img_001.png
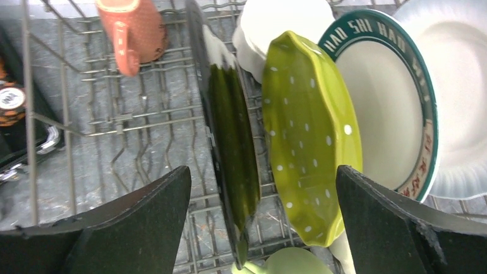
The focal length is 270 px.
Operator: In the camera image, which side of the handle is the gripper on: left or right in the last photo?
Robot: right
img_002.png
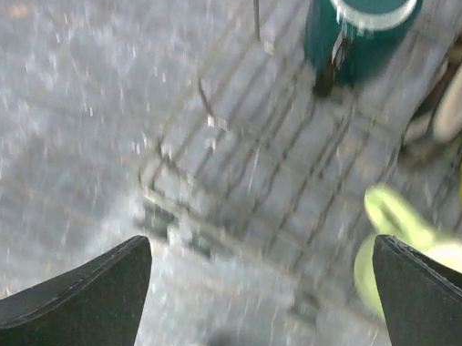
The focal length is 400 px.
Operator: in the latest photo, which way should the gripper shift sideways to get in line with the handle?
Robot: right
